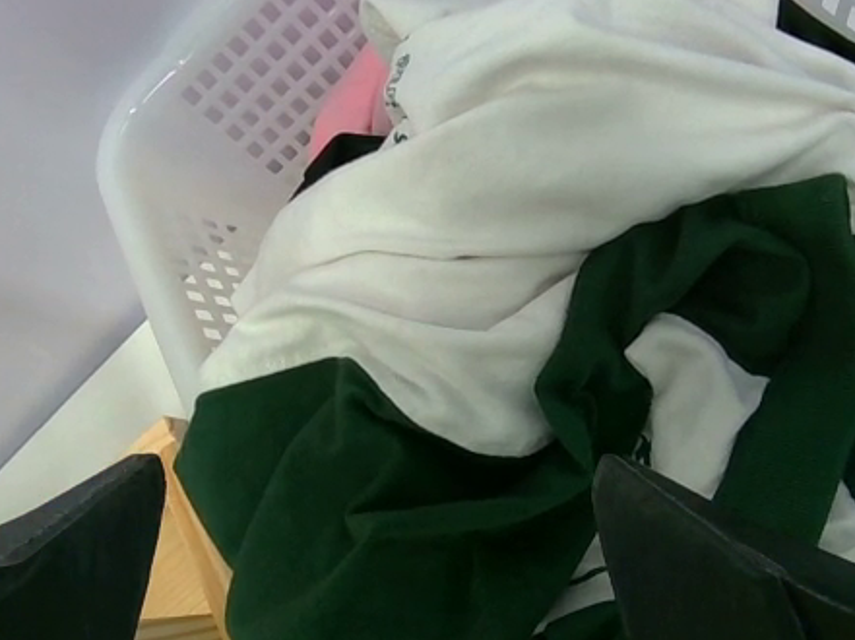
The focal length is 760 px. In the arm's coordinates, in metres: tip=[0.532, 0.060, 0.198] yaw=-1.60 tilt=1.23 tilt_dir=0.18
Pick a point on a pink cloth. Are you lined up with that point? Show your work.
Pink cloth: pixel (353, 107)
Where the gripper would land, going straight down: (497, 509)
Offset right in the picture: about -0.063 m
Offset up in the picture: about 0.165 m
Picture right, in the arm's axes = (cos(yaw), sin(yaw)) = (cos(-1.60), sin(-1.60)) = (-0.029, -1.000)
Picture up, in the arm's axes = (-sin(yaw), cos(yaw)) = (1.000, -0.029)
Move = offset right * picture right + offset up * picture up = -0.063 * (-0.029, -1.000) + 0.165 * (1.000, -0.029) = (0.167, 0.058) m
New position = tip + move = (0.532, 0.060) + (0.167, 0.058) = (0.699, 0.118) m
Length of the move = sqrt(0.167^2 + 0.058^2) = 0.177 m
Lined up (within 0.02 m)? 0.177 >= 0.02, so no
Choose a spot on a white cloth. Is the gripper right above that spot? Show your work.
White cloth: pixel (596, 86)
Where the gripper would land, going straight down: (497, 509)
Offset right in the picture: about 0.043 m
Offset up in the picture: about 0.096 m
Picture right, in the arm's axes = (cos(yaw), sin(yaw)) = (cos(-1.60), sin(-1.60)) = (-0.029, -1.000)
Picture up, in the arm's axes = (-sin(yaw), cos(yaw)) = (1.000, -0.029)
Move = offset right * picture right + offset up * picture up = 0.043 * (-0.029, -1.000) + 0.096 * (1.000, -0.029) = (0.095, -0.046) m
New position = tip + move = (0.532, 0.060) + (0.095, -0.046) = (0.627, 0.014) m
Length of the move = sqrt(0.095^2 + (-0.046)^2) = 0.106 m
Lined up (within 0.02 m)? 0.106 >= 0.02, so no
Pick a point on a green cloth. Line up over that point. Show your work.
Green cloth: pixel (402, 561)
Where the gripper would land, going straight down: (497, 509)
Offset right in the picture: about -0.023 m
Offset up in the picture: about -0.013 m
Picture right, in the arm's axes = (cos(yaw), sin(yaw)) = (cos(-1.60), sin(-1.60)) = (-0.029, -1.000)
Picture up, in the arm's axes = (-sin(yaw), cos(yaw)) = (1.000, -0.029)
Move = offset right * picture right + offset up * picture up = -0.023 * (-0.029, -1.000) + (-0.013) * (1.000, -0.029) = (-0.012, 0.023) m
New position = tip + move = (0.532, 0.060) + (-0.012, 0.023) = (0.520, 0.083) m
Length of the move = sqrt((-0.012)^2 + 0.023^2) = 0.026 m
Already lined up (within 0.02 m)? 0.026 >= 0.02, so no
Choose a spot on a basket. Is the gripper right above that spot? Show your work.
Basket: pixel (204, 160)
Where the gripper would land, going straight down: (497, 509)
Offset right in the picture: about -0.155 m
Offset up in the picture: about 0.181 m
Picture right, in the arm's axes = (cos(yaw), sin(yaw)) = (cos(-1.60), sin(-1.60)) = (-0.029, -1.000)
Picture up, in the arm's axes = (-sin(yaw), cos(yaw)) = (1.000, -0.029)
Move = offset right * picture right + offset up * picture up = -0.155 * (-0.029, -1.000) + 0.181 * (1.000, -0.029) = (0.185, 0.150) m
New position = tip + move = (0.532, 0.060) + (0.185, 0.150) = (0.717, 0.210) m
Length of the move = sqrt(0.185^2 + 0.150^2) = 0.238 m
Lined up (within 0.02 m)? 0.238 >= 0.02, so no
